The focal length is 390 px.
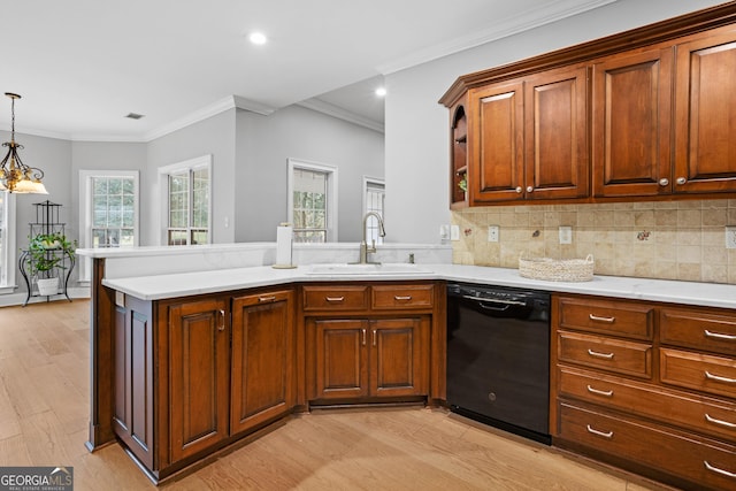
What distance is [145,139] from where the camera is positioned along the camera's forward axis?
647 cm

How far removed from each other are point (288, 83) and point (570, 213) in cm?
302

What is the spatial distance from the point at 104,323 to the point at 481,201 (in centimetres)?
235

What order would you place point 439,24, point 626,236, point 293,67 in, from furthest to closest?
point 293,67 > point 439,24 > point 626,236

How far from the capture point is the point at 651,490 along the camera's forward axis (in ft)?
5.86

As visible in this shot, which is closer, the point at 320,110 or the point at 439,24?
the point at 439,24

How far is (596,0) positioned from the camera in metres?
2.49

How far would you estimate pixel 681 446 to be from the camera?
1743 millimetres

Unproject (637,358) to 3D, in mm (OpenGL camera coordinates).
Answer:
(1282, -536, -1849)

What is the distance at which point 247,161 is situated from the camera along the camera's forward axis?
4.60 meters

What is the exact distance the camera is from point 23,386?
2.86 m

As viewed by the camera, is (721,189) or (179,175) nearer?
(721,189)

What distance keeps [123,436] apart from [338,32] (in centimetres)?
305

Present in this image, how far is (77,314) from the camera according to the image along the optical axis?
520 centimetres

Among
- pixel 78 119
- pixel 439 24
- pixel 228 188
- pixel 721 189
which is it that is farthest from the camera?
pixel 78 119

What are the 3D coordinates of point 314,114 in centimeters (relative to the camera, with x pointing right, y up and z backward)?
(-72, 176, -523)

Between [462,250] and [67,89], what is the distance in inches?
186

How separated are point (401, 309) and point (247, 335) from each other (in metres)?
0.95

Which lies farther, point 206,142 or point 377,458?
point 206,142

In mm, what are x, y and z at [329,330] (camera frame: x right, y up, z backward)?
(-245, -541, -2471)

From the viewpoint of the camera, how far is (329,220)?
5.45 m

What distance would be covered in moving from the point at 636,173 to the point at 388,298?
1.55 metres

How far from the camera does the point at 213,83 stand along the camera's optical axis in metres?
4.11
